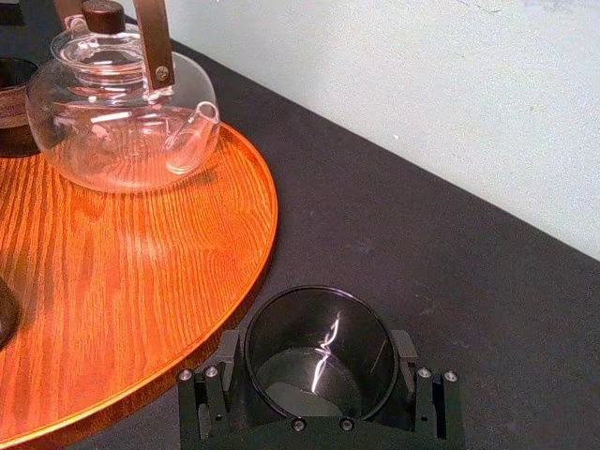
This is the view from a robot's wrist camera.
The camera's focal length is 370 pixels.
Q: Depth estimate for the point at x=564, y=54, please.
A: About 10.1 in.
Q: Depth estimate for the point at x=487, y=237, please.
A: About 11.8 in.
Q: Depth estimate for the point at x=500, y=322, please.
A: About 9.5 in.
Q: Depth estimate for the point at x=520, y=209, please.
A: About 12.8 in.
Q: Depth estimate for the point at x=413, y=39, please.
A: About 12.7 in.
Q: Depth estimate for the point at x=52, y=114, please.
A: About 10.1 in.
